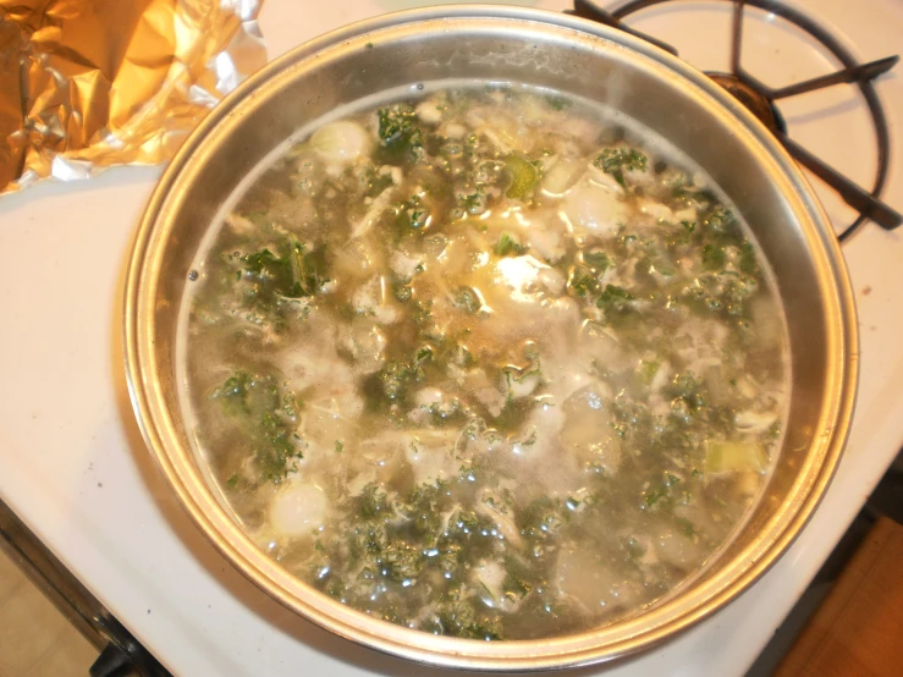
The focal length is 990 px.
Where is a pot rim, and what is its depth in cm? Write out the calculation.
Position in the image: (455, 647)
Edge pixels: (125, 335), (846, 427)
Apparent size = √((846 - 125)² + (427 - 335)²) = 727 px
Actual size ≈ 25.0 cm
Distance from the camera = focal length × actual size / apparent size = 990 × 25.0 / 727 = 34.0 cm
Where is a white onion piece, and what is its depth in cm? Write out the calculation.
Position in the image: (594, 210)
Edge pixels: (565, 202), (626, 219)
Apparent size = √((626 - 565)² + (219 - 202)²) = 63 px
Actual size ≈ 2.7 cm
Distance from the camera = focal length × actual size / apparent size = 990 × 2.7 / 63 = 42.4 cm
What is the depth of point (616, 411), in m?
0.394
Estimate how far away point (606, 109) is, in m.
0.443
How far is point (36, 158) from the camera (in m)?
0.416
